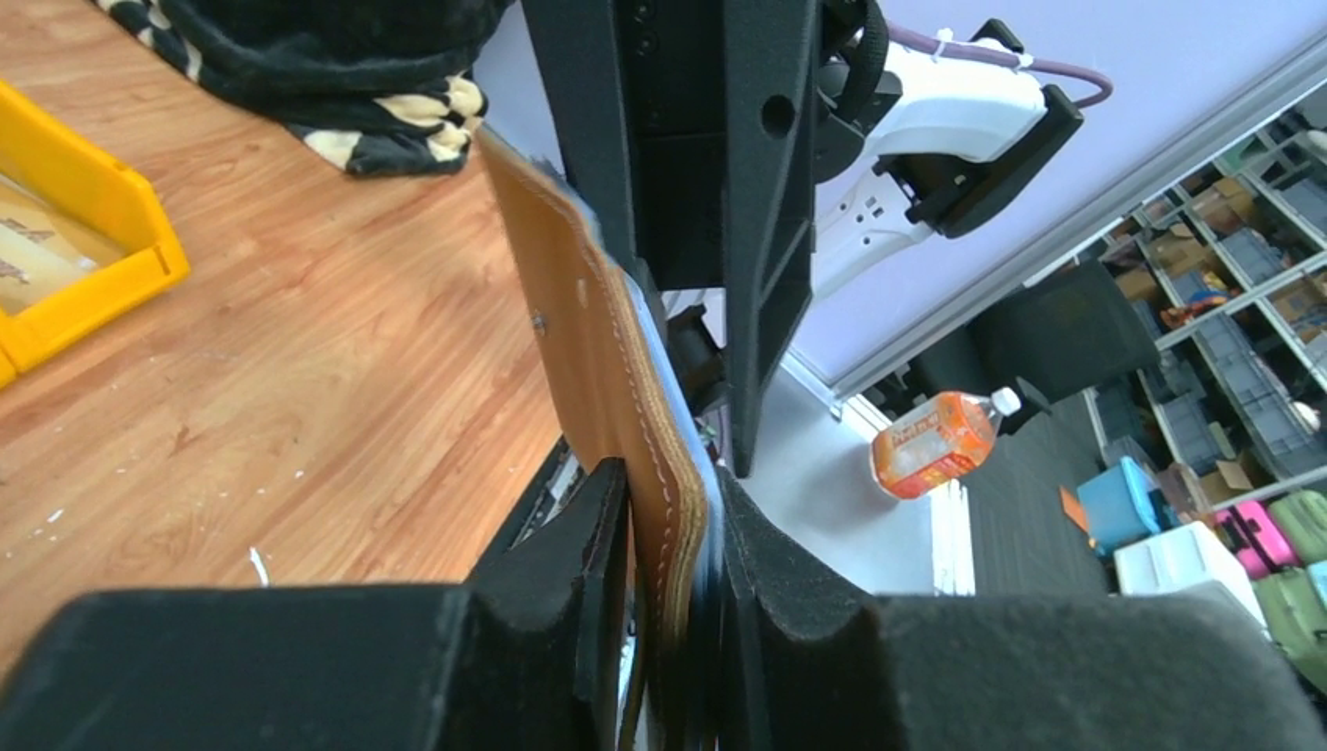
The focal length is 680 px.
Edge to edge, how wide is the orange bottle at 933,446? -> 9.9 centimetres
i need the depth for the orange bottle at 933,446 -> 85.7 centimetres
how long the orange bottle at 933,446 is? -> 20.5 centimetres
